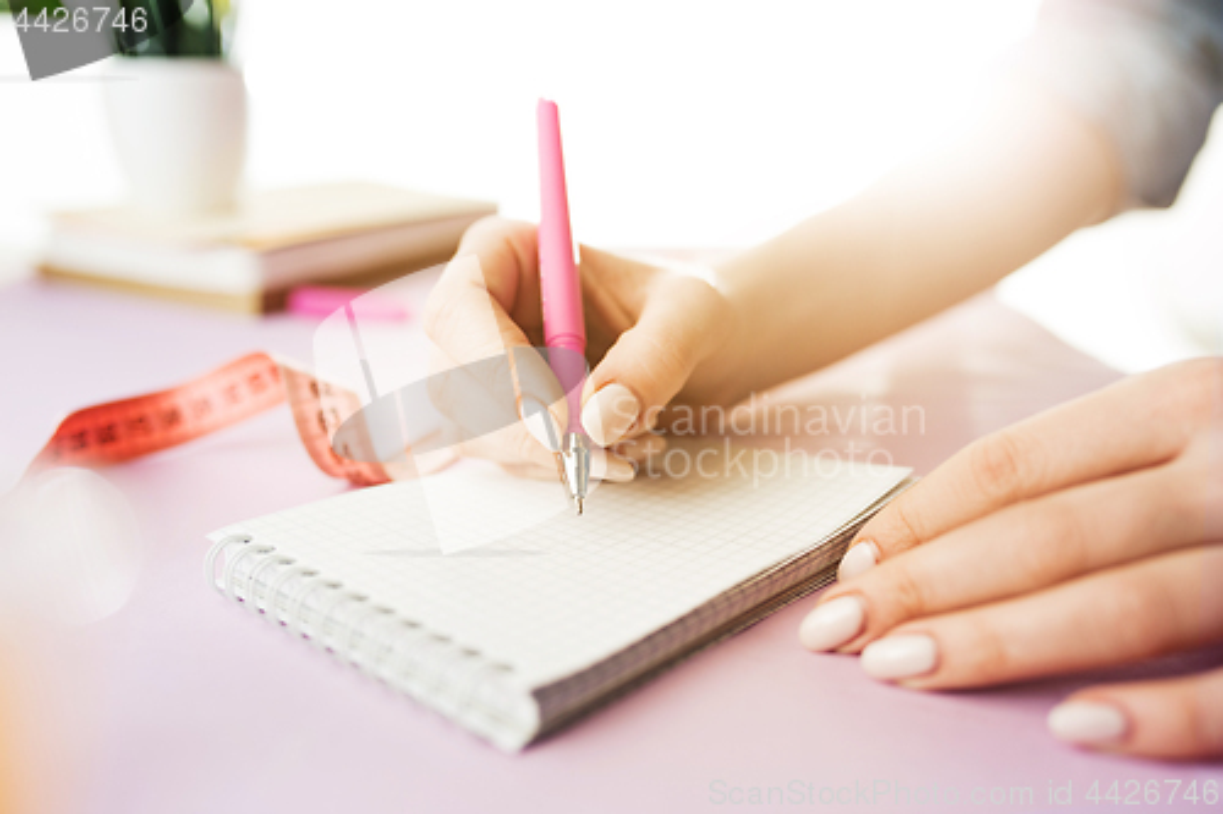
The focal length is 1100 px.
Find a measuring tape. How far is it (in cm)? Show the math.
Position in the image: (211, 416)
Opposite edges: (57, 429), (360, 407)
Apparent size = sqrt((360 - 57)^2 + (429 - 407)^2) = 304 px
Actual size ≈ 11.3 cm
Distance from the camera = focal length * actual size / apparent size = 1100 * 11.3 / 304 = 40.9 cm
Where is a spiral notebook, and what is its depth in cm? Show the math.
Position in the image: (544, 575)
Opposite edges: (226, 595), (906, 482)
Apparent size = sqrt((906 - 226)^2 + (595 - 482)^2) = 689 px
Actual size ≈ 17.8 cm
Distance from the camera = focal length * actual size / apparent size = 1100 * 17.8 / 689 = 28.4 cm
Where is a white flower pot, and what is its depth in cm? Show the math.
Position in the image: (179, 133)
Opposite edges: (157, 57), (201, 213)
Apparent size = sqrt((201 - 157)^2 + (213 - 57)^2) = 162 px
Actual size ≈ 8.8 cm
Distance from the camera = focal length * actual size / apparent size = 1100 * 8.8 / 162 = 59.8 cm
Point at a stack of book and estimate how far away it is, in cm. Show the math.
Position in the image: (265, 243)
Opposite edges: (40, 267), (495, 209)
Apparent size = sqrt((495 - 40)^2 + (267 - 209)^2) = 459 px
Actual size ≈ 25.3 cm
Distance from the camera = focal length * actual size / apparent size = 1100 * 25.3 / 459 = 60.6 cm
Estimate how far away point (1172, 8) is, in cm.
48.8
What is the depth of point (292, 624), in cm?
28.0
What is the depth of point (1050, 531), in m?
0.27
